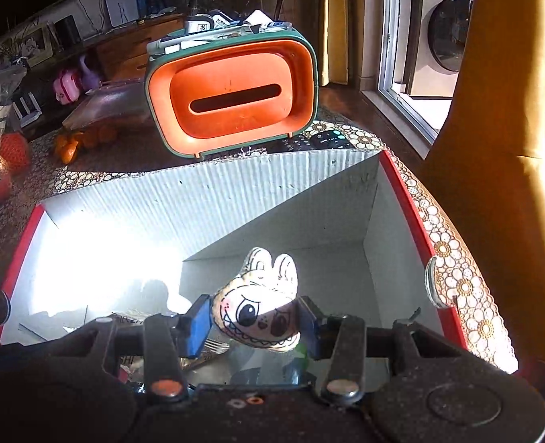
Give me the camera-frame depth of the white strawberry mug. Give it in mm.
not in this picture
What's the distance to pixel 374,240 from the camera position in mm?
233 mm
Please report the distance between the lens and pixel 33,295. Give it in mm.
169 mm
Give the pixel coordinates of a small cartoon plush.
260,307
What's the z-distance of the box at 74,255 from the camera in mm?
233 mm
